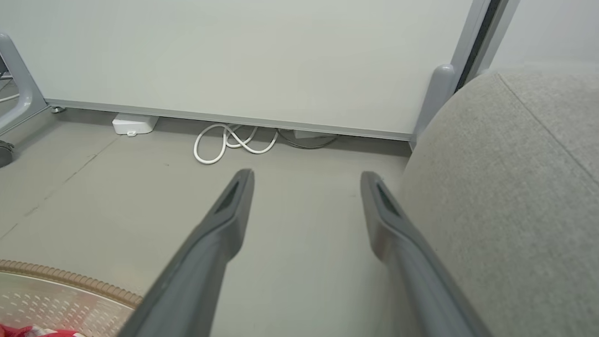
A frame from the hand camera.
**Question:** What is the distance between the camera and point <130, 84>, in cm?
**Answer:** about 62.3 centimetres

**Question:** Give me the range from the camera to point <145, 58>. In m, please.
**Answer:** about 0.574 metres

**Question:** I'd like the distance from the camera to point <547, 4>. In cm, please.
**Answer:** about 40.4 centimetres

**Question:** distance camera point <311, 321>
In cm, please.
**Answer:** about 38.5 centimetres

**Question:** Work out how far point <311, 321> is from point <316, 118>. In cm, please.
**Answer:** about 40.3 centimetres

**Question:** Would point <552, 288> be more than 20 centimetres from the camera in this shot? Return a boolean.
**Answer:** false

